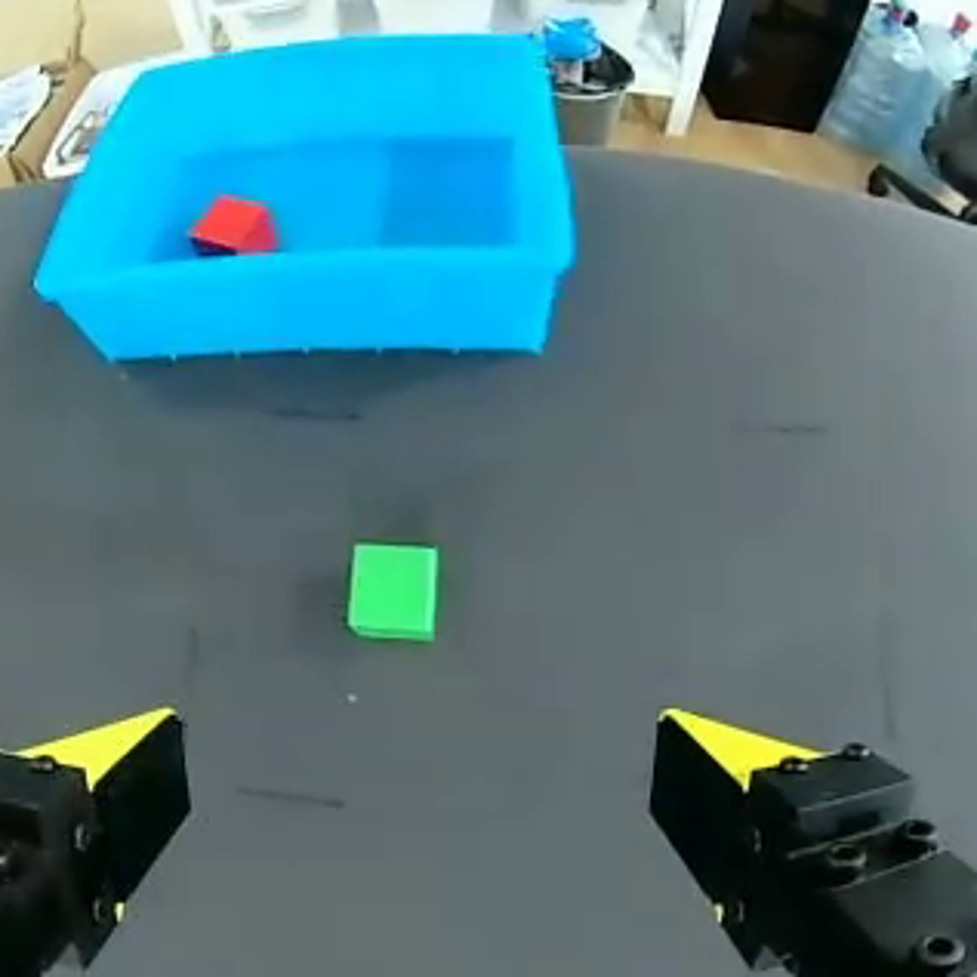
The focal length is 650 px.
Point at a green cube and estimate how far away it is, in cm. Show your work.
Position in the image: (396, 590)
Edge pixels: (390, 640), (396, 548)
Apparent span = √((396 - 390)² + (640 - 548)²) = 92 px
True span ≈ 3.2 cm
Depth = focal length × true span / apparent span = 650 × 3.2 / 92 = 22.6 cm
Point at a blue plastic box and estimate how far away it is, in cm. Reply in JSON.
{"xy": [334, 309], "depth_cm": 25.7}
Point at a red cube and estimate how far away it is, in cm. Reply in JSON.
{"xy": [229, 229], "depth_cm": 27.9}
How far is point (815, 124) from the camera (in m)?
1.32
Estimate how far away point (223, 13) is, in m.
1.05
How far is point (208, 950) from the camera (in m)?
0.20
